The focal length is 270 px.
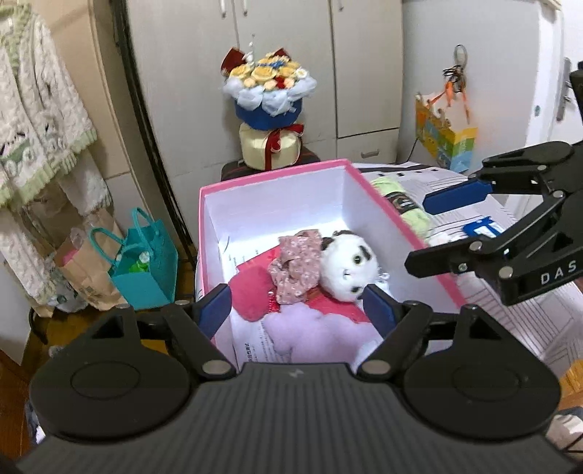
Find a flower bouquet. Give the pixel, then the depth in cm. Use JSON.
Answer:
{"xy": [268, 106], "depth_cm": 66.5}

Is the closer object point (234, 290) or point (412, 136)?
point (234, 290)

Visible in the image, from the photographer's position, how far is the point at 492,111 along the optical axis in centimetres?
64.3

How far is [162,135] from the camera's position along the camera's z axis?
0.857 meters

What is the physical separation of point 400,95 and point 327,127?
1.306 feet

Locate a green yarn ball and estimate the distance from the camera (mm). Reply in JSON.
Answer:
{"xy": [405, 204], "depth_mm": 362}

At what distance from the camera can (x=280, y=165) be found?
866 mm

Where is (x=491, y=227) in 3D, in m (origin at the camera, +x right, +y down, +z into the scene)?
(0.345, 0.005, 0.386)

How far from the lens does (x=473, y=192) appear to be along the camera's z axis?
174 mm

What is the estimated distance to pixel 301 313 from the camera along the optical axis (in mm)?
274

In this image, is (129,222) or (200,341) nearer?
(200,341)

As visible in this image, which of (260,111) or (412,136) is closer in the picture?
(260,111)

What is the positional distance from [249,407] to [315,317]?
23.4 cm

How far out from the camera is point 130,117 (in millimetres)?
954

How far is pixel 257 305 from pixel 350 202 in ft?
0.641

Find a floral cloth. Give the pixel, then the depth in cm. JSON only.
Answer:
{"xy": [295, 270], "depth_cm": 28.4}

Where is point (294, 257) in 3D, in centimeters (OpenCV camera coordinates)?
(0.0, 3.5, 28.9)

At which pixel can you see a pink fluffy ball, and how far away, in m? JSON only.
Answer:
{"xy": [251, 288], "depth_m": 0.302}

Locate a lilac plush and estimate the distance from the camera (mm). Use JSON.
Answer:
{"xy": [313, 335], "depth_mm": 246}

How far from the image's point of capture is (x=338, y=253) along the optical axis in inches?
11.32

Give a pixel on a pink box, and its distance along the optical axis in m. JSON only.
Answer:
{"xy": [408, 233], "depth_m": 0.259}

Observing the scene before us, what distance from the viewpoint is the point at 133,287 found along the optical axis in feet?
2.615

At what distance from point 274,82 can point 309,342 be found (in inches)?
25.03
